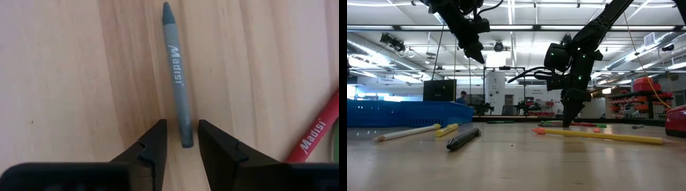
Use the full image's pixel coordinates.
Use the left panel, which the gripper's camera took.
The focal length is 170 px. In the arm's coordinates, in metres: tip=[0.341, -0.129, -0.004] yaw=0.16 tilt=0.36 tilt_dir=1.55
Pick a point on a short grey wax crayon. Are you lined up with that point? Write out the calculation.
Short grey wax crayon: pixel (176, 79)
Where the gripper would land: (185, 126)
Gap right in the picture ≈ -0.007 m
Gap up in the picture ≈ 0.028 m
Picture right, in the arm's axes = (cos(yaw), sin(yaw)) = (cos(0.16), sin(0.16)) = (0.987, 0.159)
Picture up, in the arm's axes = (-sin(yaw), cos(yaw)) = (-0.159, 0.987)
Move = gap right · picture right + gap up · picture up = -0.007 · (0.987, 0.159) + 0.028 · (-0.159, 0.987) = (-0.011, 0.027) m
Target = tip + move = (0.341, -0.129) + (-0.011, 0.027) = (0.330, -0.102) m
Distance to move = √((-0.011)² + 0.027²) = 0.029 m
Lined up (within 0.02 m)? 0.029 ≥ 0.02, so no
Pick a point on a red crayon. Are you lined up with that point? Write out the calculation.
Red crayon: pixel (317, 132)
Where the gripper would land: (185, 126)
Gap right in the picture ≈ 0.087 m
Gap up in the picture ≈ -0.004 m
Picture right, in the arm's axes = (cos(yaw), sin(yaw)) = (cos(0.16), sin(0.16)) = (0.987, 0.159)
Picture up, in the arm's axes = (-sin(yaw), cos(yaw)) = (-0.159, 0.987)
Move = gap right · picture right + gap up · picture up = 0.087 · (0.987, 0.159) + (-0.004) · (-0.159, 0.987) = (0.087, 0.010) m
Target = tip + move = (0.341, -0.129) + (0.087, 0.010) = (0.428, -0.119) m
Distance to move = √(0.087² + 0.010²) = 0.088 m
Lined up (within 0.02 m)? 0.088 ≥ 0.02, so no
